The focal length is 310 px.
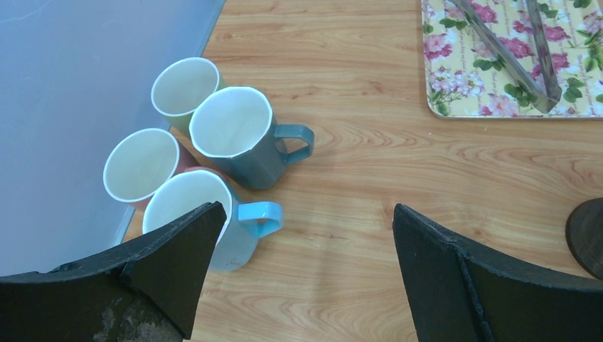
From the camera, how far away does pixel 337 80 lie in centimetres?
43.3

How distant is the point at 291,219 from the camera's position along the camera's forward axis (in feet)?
1.18

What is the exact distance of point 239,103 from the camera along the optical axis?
32.0 centimetres

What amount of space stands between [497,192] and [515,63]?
6.49 inches

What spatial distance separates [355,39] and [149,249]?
1.472 feet

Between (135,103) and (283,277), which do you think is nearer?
(283,277)

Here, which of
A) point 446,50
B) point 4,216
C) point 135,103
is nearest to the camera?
point 4,216

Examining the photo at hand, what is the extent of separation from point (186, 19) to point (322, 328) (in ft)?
1.72

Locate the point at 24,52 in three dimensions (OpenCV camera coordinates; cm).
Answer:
(-28.9, -12.4, 31.1)

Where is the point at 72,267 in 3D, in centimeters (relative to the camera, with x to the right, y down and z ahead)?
(-5.6, 2.2, 7.3)

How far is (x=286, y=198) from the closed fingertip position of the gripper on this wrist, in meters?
0.23

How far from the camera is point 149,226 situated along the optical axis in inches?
10.45

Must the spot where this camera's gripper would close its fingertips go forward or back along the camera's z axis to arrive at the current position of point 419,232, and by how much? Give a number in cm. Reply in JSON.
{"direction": "back", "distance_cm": 3.4}

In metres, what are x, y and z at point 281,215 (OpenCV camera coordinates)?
(-0.023, 0.037, 0.273)

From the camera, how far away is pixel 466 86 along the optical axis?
389 millimetres

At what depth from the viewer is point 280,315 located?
1.050 ft

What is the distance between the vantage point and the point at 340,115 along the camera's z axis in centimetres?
40.9

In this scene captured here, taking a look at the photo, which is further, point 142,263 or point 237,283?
point 237,283

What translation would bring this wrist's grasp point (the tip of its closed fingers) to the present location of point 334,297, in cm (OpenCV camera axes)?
(3.0, 11.1, 16.9)

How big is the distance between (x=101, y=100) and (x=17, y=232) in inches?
7.04

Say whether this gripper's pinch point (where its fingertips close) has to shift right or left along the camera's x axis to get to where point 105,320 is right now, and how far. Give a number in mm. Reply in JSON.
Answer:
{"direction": "left", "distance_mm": 42}

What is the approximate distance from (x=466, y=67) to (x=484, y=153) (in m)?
0.13

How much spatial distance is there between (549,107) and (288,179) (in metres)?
0.31

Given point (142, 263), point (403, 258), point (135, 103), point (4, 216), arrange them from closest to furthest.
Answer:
point (142, 263)
point (403, 258)
point (4, 216)
point (135, 103)

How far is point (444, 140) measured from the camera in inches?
14.50

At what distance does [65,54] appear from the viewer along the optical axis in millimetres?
348

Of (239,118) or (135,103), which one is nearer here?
(239,118)
